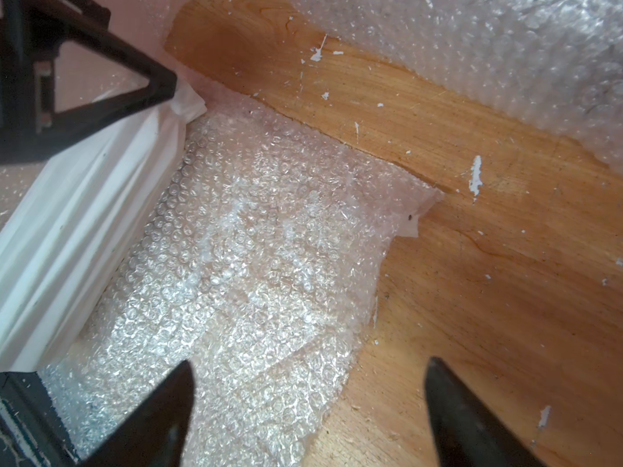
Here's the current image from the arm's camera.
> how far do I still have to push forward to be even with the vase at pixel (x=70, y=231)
135 millimeters
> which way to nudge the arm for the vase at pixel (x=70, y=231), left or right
left
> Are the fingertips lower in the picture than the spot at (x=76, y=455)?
no
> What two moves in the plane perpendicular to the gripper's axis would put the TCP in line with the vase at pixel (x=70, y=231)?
190 millimeters left and 32 millimeters down
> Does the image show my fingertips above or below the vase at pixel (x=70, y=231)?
below
